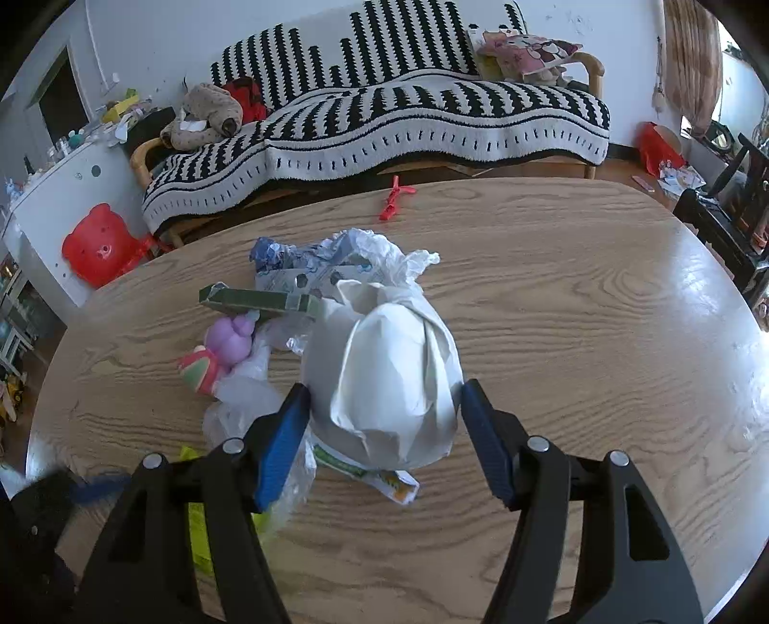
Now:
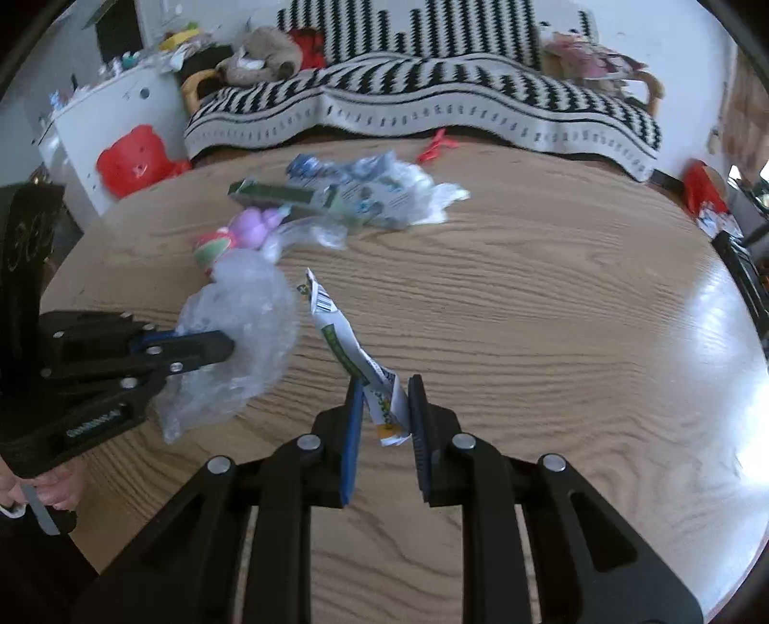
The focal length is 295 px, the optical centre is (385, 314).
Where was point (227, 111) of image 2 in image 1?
[179, 180]
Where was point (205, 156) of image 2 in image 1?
[166, 229]
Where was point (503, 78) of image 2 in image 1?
[444, 94]
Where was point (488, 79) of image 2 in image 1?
[429, 99]
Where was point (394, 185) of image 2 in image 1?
[363, 264]
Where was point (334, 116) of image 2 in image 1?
[285, 168]
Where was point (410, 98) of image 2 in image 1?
[356, 135]
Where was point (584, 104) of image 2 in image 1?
[529, 102]
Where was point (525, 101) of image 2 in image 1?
[470, 113]
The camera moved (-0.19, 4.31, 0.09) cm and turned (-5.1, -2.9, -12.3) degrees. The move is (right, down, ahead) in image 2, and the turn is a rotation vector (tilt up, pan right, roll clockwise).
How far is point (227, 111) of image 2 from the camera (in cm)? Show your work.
Match in image 1: (179, 180)
Lens distortion: too large to triangulate
Estimated depth: about 70.0 cm
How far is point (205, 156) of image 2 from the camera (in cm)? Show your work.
Match in image 1: (166, 229)
Lens distortion: too large to triangulate
Estimated depth: about 83.1 cm
